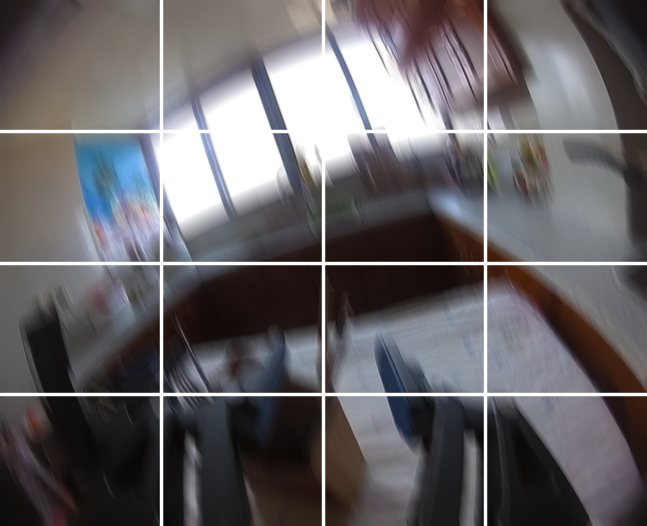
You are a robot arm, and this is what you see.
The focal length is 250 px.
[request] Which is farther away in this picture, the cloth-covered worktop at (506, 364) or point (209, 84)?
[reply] Point (209, 84).
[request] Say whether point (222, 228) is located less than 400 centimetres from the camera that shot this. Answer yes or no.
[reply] Yes.
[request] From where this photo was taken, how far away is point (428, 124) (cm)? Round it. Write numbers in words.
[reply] One hundred fifty-seven centimetres.
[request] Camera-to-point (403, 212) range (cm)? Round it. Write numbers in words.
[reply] One hundred eighteen centimetres.
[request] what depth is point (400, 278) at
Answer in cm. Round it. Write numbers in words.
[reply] One hundred thirty-one centimetres.
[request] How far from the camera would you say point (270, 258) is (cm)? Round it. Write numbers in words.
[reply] One hundred thirty-six centimetres.
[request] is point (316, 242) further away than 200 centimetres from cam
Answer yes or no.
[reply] No.
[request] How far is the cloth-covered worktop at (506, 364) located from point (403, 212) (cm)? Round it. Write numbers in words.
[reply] One hundred two centimetres.
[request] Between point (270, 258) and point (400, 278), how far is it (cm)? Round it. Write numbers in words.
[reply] Seventy-two centimetres.
